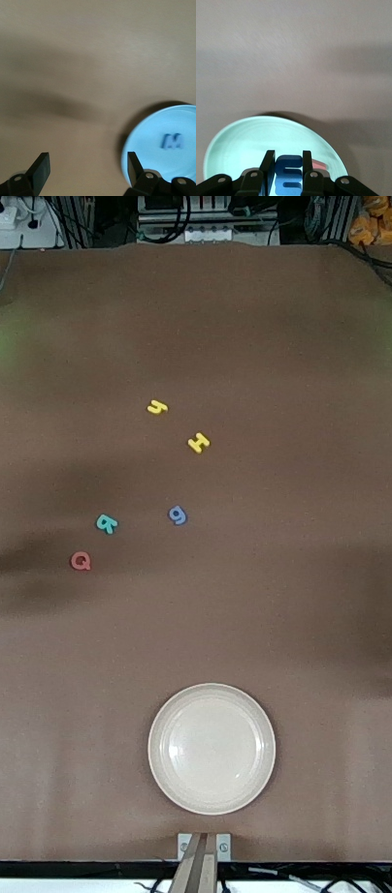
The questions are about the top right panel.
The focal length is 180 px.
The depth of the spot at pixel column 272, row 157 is 147 mm.
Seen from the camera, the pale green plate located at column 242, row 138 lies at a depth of 253 mm.
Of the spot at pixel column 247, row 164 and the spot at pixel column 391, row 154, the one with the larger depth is the spot at pixel column 247, row 164.
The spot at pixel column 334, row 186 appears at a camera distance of 110 mm.
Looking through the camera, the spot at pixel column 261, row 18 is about 215 mm away.
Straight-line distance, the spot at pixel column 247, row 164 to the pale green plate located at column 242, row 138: 42 mm.
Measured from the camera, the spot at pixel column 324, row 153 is 228 mm away.
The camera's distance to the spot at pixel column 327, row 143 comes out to 206 mm.
